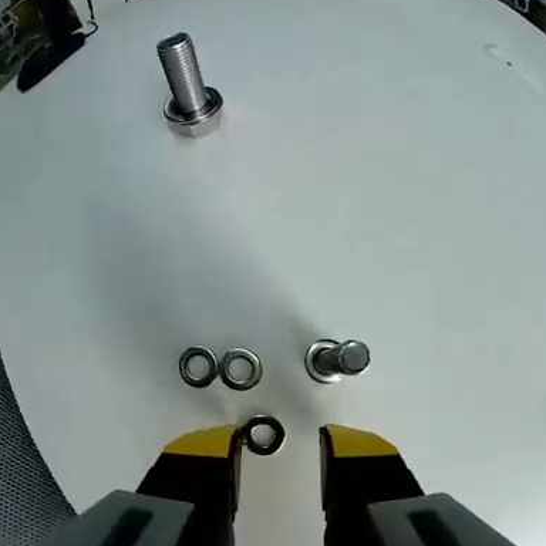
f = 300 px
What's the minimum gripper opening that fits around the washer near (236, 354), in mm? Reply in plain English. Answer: The true width of the washer near (236, 354) is 20 mm.
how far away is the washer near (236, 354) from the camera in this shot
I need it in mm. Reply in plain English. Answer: Along the camera's viewing axis, the washer near (236, 354) is 136 mm out.
